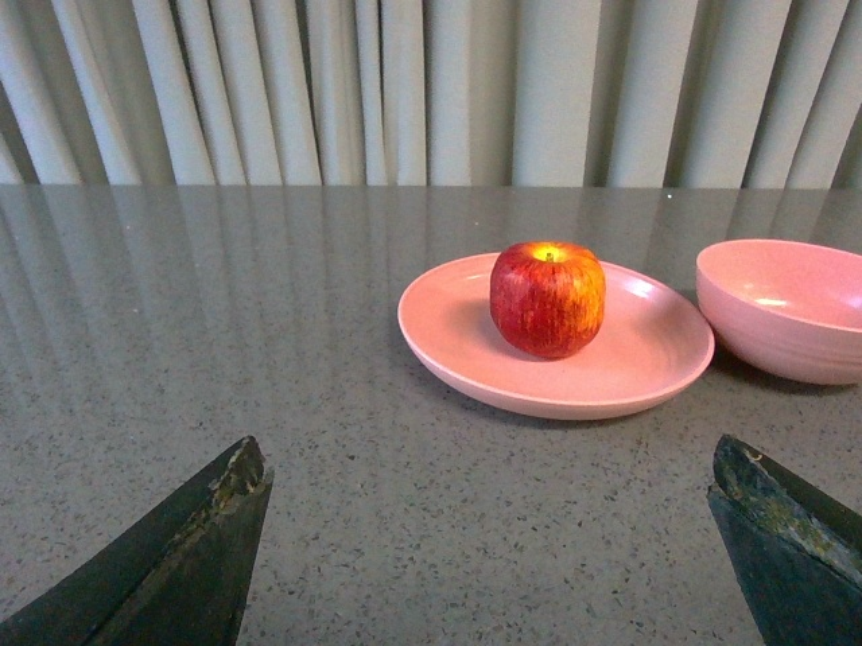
How close are the fingertips to the apple at pixel column 546, row 299, distance-wise (inches)?
Answer: 8.1
In order to align with the bowl at pixel column 789, row 302, should the arm translate left or right?
Answer: right
Quick one: fingertip distance to the plate at pixel column 457, row 338 (inches)?
Answer: 9.9
